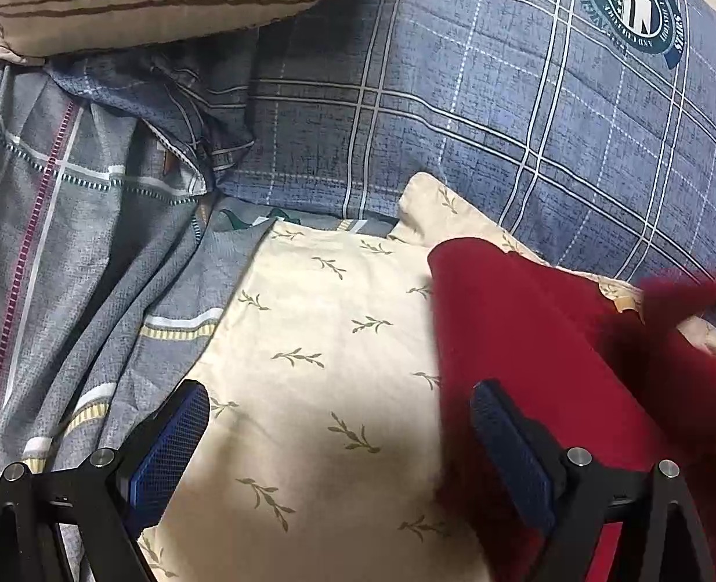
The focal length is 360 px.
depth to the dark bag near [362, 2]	not visible
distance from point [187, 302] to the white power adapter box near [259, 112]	no white power adapter box in this image
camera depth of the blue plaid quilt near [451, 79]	26.3 cm
